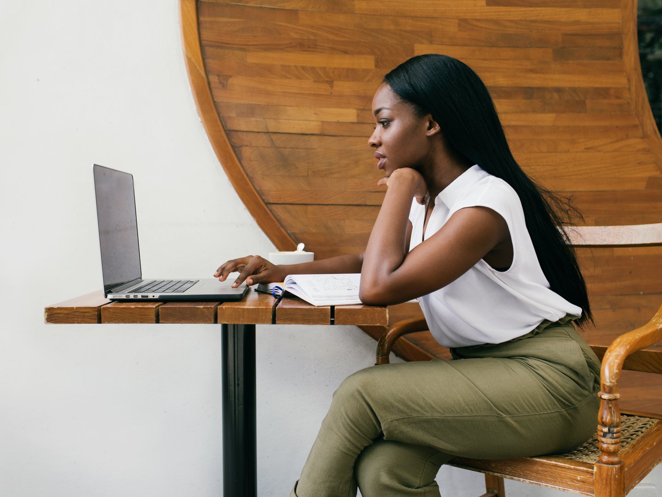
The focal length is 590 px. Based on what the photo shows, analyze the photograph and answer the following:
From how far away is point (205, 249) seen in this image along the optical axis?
1.82 m

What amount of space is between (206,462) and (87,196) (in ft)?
2.94

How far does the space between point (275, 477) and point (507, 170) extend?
4.01ft

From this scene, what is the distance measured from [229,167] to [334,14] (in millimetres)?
585

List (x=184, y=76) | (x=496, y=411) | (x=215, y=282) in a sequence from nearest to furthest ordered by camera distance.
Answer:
(x=496, y=411)
(x=215, y=282)
(x=184, y=76)

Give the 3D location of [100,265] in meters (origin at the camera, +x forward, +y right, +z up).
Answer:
(1.81, -0.70, -0.05)

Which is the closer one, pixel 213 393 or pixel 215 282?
pixel 215 282

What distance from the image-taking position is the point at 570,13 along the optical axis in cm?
192

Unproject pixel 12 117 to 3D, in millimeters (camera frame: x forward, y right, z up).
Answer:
(1775, -949, 390)

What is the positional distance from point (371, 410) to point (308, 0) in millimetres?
1352

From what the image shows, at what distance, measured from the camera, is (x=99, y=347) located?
5.96ft

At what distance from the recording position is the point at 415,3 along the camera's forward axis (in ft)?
6.13

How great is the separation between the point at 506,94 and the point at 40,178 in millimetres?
1477

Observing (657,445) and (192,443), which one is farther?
(192,443)

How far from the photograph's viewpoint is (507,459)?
1064 mm

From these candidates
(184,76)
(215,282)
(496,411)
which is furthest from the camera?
(184,76)

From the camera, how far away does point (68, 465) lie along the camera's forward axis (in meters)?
1.82

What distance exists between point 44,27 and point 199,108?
51 cm

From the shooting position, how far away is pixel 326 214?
72.2 inches

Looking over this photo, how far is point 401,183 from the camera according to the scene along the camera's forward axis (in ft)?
3.88

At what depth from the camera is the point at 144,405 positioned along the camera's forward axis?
1828mm

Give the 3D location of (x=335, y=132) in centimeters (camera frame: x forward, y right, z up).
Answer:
(184, 1, 36)

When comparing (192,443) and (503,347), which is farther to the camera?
(192,443)
